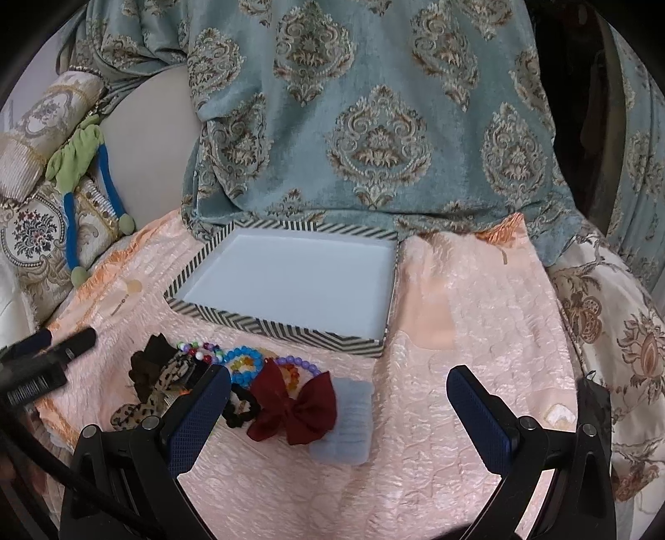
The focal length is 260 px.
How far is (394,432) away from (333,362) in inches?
4.25

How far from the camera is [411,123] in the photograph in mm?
404

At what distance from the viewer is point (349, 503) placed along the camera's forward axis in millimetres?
166

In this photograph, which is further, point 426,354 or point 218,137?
point 218,137

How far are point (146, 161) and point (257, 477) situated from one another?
836 mm

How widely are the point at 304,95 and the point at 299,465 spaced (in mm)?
600

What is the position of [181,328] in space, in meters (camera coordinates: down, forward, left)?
(0.049, 0.325, 0.225)

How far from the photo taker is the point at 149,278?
0.43 meters

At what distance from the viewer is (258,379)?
9.39 inches

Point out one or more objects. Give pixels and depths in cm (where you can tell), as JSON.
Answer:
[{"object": "striped tray", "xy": [265, 324], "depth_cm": 28.9}, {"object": "teal patterned blanket", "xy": [373, 124], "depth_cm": 42.1}, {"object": "pale blue clip", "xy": [349, 424], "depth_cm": 19.3}, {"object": "black hair tie", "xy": [241, 408]}, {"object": "leopard-print bow", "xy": [162, 386], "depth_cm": 22.6}, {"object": "dark red bow", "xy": [295, 411], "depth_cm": 19.9}]

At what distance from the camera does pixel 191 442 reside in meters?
0.07

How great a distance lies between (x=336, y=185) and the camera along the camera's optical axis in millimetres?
478

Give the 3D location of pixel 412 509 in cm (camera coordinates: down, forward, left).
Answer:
(18.6, 15.6, -6.7)

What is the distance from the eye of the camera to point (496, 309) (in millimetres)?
326

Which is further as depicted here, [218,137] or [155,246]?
[155,246]

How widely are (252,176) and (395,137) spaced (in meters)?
0.32

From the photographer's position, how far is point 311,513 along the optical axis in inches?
6.37

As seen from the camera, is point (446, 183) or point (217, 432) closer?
point (217, 432)
